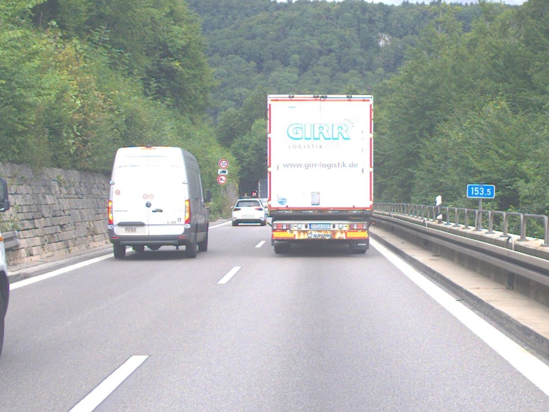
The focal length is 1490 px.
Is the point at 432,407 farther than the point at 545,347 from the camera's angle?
No

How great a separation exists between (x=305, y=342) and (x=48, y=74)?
71.4 feet

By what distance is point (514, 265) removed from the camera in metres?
21.8

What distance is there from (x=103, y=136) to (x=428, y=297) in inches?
938

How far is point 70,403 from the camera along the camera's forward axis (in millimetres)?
10684

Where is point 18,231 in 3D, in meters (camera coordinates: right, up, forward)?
(-5.32, -0.52, 31.14)

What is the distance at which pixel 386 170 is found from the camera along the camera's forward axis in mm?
35085

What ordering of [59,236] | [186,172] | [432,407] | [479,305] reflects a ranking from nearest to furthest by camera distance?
[432,407], [479,305], [186,172], [59,236]

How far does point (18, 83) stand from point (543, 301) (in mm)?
18651

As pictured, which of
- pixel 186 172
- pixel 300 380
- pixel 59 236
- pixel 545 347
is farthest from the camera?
pixel 59 236

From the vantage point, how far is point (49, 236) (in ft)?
113

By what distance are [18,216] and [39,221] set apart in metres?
2.17

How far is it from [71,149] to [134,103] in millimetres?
11098

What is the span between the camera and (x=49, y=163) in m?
37.1

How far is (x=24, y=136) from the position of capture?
34.0 metres

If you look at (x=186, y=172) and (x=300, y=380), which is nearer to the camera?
(x=300, y=380)

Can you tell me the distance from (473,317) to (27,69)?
19.7 metres

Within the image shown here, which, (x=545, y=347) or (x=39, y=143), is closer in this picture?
(x=545, y=347)

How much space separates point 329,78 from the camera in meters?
34.9

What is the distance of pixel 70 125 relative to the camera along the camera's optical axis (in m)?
40.6

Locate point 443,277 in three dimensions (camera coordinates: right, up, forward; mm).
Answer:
(3028, -1273, 26572)

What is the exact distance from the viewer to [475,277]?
24274 millimetres

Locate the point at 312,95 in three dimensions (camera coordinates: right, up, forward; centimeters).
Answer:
(89, 259, 3501)
